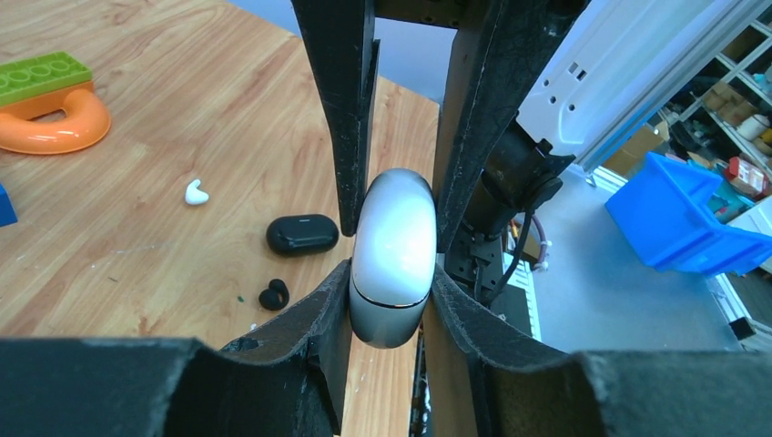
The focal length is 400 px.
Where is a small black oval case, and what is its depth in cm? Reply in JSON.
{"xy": [299, 234], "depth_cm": 34.5}
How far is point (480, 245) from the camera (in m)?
0.458
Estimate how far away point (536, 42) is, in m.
0.087
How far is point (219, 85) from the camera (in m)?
0.464
